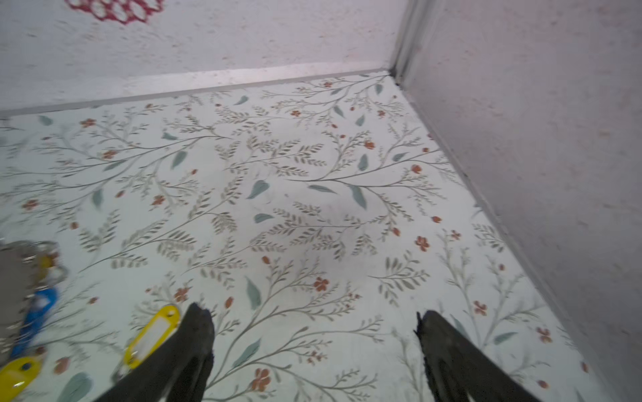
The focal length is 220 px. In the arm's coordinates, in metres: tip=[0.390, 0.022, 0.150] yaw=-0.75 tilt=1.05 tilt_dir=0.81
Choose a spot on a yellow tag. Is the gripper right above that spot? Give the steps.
Yellow tag: at (161, 325)
Where the gripper would land: (313, 341)
Offset right in the image: about -0.142 m
Offset up in the image: about 0.011 m
Image right, in the arm's axes = (cos(yaw), sin(yaw)) = (cos(-0.75), sin(-0.75)) = (0.732, -0.682)
Image up, in the arm's axes = (-sin(yaw), cos(yaw)) = (0.682, 0.732)
Move = offset right * image right + offset up * image up = -0.142 * (0.732, -0.682) + 0.011 * (0.682, 0.732) = (-0.096, 0.105) m
Goal = tip + move = (0.390, 0.022) + (-0.096, 0.105) = (0.294, 0.127) m
Distance to move = sqrt((-0.096)^2 + 0.105^2) = 0.142 m
Lined up (within 0.02 m)? 0.142 >= 0.02, so no
